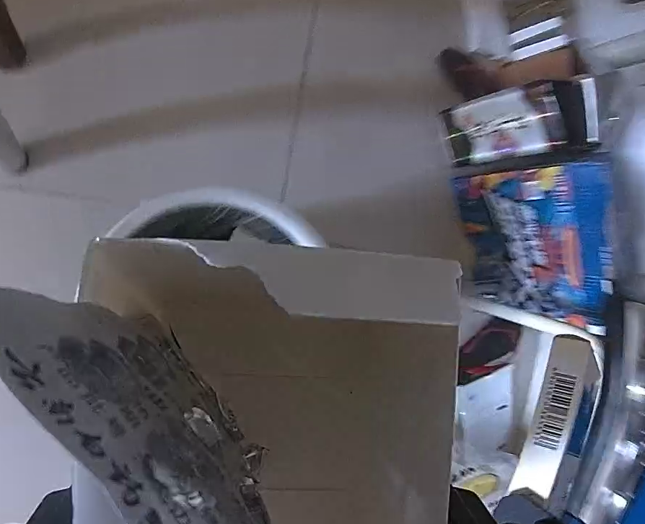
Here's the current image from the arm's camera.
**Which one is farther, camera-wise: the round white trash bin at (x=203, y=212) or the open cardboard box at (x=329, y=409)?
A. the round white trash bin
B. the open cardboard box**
A

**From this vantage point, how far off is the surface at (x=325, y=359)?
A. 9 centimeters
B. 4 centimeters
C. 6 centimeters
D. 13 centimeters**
A

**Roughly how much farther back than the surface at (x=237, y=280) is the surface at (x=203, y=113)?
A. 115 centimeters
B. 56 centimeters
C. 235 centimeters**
B

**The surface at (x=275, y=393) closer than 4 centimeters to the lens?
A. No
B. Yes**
A

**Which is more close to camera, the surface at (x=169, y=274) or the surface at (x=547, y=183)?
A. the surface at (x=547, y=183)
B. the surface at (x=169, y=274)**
B

